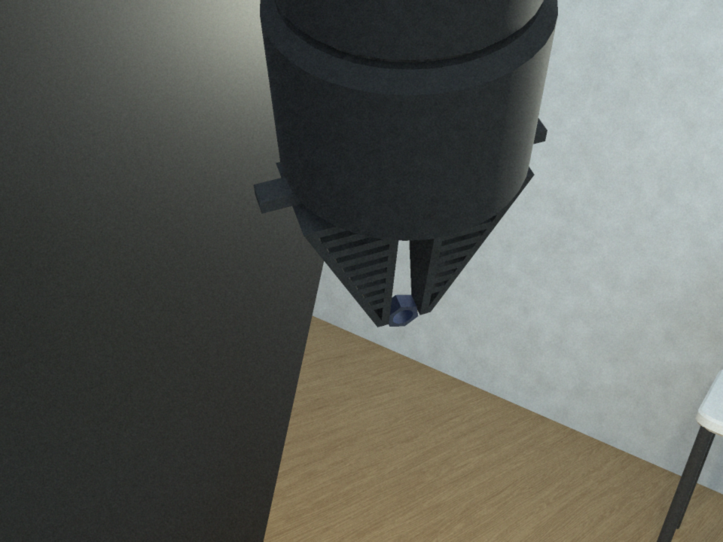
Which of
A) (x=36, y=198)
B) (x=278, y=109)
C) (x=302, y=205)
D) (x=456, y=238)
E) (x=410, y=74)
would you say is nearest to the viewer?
(x=410, y=74)

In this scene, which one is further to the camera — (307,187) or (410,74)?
(307,187)

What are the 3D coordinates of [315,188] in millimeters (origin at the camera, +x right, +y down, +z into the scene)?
(-13, -24, 239)

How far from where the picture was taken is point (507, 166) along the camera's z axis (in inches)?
9.21

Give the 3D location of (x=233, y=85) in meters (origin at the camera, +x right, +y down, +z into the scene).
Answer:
(-0.081, -0.117, 0.516)

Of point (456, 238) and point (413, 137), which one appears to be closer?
point (413, 137)

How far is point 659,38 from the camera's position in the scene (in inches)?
92.00

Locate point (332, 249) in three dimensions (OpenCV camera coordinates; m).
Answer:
(-0.010, -0.007, 0.274)

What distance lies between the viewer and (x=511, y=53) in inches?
8.04

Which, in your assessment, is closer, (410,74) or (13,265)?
(410,74)

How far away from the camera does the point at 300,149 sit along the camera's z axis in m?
0.233

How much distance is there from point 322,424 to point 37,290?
188.4cm

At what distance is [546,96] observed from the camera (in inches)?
99.41

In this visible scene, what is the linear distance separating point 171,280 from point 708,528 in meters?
2.107

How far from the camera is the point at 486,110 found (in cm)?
20.9

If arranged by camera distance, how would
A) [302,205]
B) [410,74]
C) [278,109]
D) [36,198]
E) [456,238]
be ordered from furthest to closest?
[36,198], [456,238], [302,205], [278,109], [410,74]

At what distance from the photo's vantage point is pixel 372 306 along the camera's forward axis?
31.7 cm

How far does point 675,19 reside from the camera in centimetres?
230.9

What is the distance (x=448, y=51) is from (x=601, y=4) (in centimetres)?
242.6

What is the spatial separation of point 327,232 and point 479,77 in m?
0.080

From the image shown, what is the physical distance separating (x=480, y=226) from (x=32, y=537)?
390 millimetres

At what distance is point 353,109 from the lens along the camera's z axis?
0.206m

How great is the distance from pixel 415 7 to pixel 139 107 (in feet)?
1.046
